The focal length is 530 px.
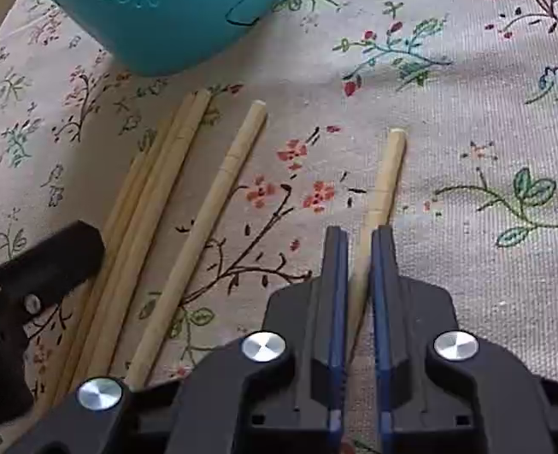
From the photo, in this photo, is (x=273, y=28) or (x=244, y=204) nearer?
(x=244, y=204)

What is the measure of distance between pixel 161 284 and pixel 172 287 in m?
0.011

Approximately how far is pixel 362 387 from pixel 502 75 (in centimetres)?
9.5

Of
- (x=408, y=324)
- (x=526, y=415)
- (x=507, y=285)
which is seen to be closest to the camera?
(x=526, y=415)

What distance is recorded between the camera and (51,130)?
244 millimetres

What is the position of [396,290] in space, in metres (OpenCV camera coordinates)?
(0.022, 0.012, 0.096)

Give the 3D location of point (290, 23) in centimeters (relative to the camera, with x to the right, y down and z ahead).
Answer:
(0.3, -7.9, 19.4)

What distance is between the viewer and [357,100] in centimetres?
15.9

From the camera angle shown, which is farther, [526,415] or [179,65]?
[179,65]

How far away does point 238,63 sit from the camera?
197mm

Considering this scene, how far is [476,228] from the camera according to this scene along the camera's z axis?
0.401 feet

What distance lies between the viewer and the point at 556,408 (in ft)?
0.229

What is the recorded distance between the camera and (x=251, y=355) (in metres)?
0.083

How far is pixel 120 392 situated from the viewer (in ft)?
0.245

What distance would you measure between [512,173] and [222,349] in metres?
0.085

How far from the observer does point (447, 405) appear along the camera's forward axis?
0.241 feet

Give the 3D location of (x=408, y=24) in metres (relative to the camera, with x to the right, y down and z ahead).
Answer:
(0.043, -0.068, 0.163)

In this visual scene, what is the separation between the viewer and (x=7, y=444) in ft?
0.547

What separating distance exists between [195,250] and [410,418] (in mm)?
101

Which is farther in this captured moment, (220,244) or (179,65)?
(179,65)

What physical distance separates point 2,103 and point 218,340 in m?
0.231

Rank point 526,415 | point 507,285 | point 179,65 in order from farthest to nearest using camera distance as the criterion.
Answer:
point 179,65 > point 507,285 > point 526,415

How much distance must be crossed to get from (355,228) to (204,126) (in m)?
0.078
